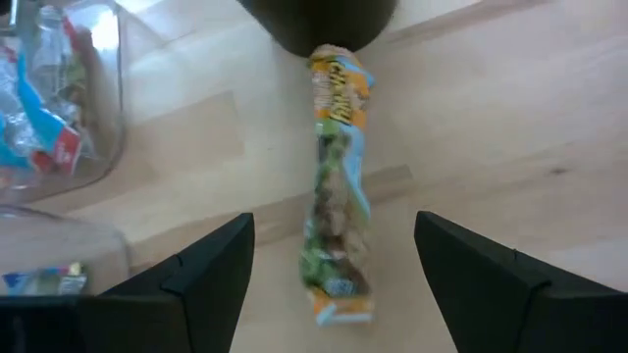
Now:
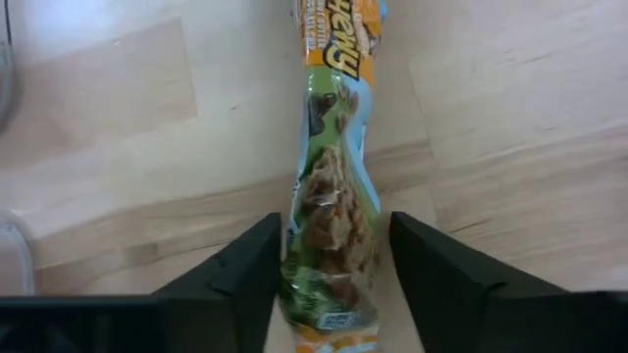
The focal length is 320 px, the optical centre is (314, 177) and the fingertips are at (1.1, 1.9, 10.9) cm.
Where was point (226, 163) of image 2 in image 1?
[264, 186]
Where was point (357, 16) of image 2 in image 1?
[350, 85]
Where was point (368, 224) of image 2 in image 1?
[360, 218]
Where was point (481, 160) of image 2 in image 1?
[445, 178]
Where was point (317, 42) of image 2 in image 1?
[323, 103]
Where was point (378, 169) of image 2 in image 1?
[371, 186]
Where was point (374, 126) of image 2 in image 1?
[367, 157]
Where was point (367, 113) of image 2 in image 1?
[361, 148]
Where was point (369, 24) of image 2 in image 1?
[360, 90]
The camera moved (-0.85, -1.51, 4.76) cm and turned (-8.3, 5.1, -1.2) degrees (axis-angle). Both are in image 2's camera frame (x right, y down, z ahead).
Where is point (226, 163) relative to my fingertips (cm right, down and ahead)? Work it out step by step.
Match in image 1: (264, 186)
Lens distortion: small
With the camera's turn undone = (264, 186) rotated by (8.3, -5.1, 1.2) degrees = (234, 138)
Shift in y = 138 - 163 = -25 px
Pixels from centre = 138 - 177 = -39 px
Depth = (focal length * move down - pixels from centre * move ahead) / shift = (320 * (-1.51) - (-39) * 4.76) / (-25) = (-483.2 - (-185.64)) / (-25) = -297.56 / (-25) = 11.9 cm
Right of the camera = (x - centre x) * depth / focal length = (226 - 314) * 11.9 / 320 = -3.3 cm
Down from the camera = (y - centre y) * depth / focal length = (163 - 177) * 11.9 / 320 = -0.5 cm
From the fingertips = (right, down, depth) - fingertips = (-3.3, -0.5, 11.9) - (1.1, 1.9, 10.9) = (-4.4, -2.4, 1.0) cm
Between the fingers? no
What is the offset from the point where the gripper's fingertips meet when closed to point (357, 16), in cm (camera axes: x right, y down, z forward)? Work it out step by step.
Match in image 1: (350, 85)
Lens distortion: small
With the camera's turn undone = (350, 85) rotated by (8.3, -5.1, 1.2) degrees = (325, 34)
Shift in x = 325 - 357 = -32 px
Pixels from centre = 325 - 314 = 11 px
Depth = (focal length * move right - pixels from centre * move ahead) / shift = (320 * (-0.85) - 11 * 4.76) / (-32) = (-272 - 52.36) / (-32) = -324.36 / (-32) = 10.1 cm
Right of the camera = (x - centre x) * depth / focal length = (357 - 314) * 10.1 / 320 = 1.4 cm
Down from the camera = (y - centre y) * depth / focal length = (16 - 177) * 10.1 / 320 = -5.1 cm
From the fingertips = (right, down, depth) - fingertips = (1.4, -5.1, 10.1) - (1.1, 1.9, 10.9) = (0.3, -7.0, -0.8) cm
Between the fingers? no
